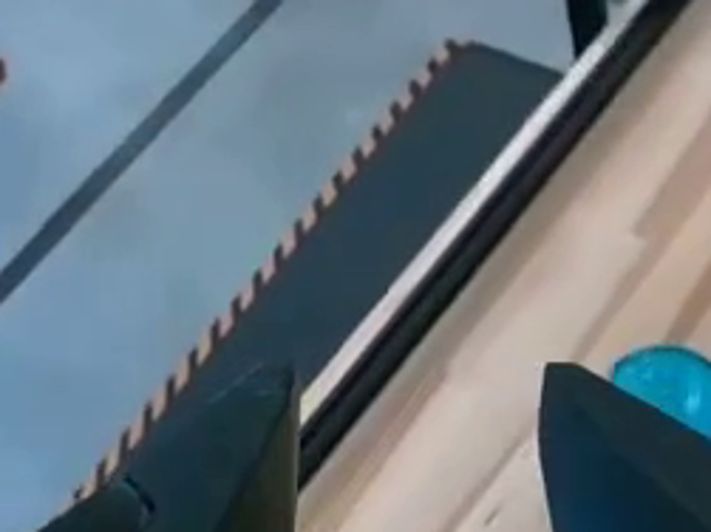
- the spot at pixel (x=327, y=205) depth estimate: 6 ft
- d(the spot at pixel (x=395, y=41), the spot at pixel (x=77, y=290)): 3 ft
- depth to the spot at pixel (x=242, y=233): 6 ft
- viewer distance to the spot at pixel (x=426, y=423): 2 ft
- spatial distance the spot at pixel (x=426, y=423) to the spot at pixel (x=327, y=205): 4 ft
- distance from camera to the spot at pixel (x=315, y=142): 6 ft
